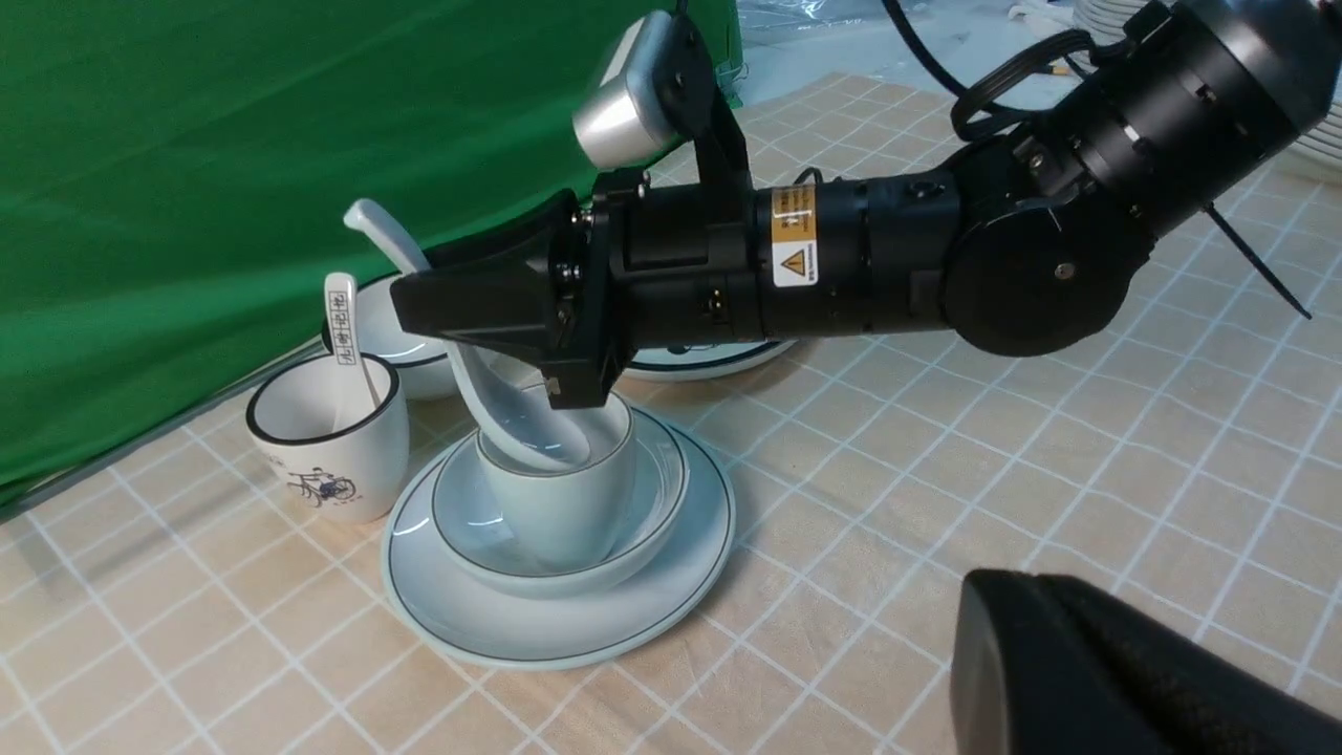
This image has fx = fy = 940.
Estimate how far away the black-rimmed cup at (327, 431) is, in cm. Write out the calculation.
True size: about 8.8 cm
Endpoints: (327, 354), (327, 517)
Apparent size = 517 - 354 = 163 px
Distance = focal length * true size / apparent size = 940 * 8.8 / 163 = 50.7 cm
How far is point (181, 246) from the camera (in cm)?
58.9
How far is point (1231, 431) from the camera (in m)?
0.527
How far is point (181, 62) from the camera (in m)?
0.552
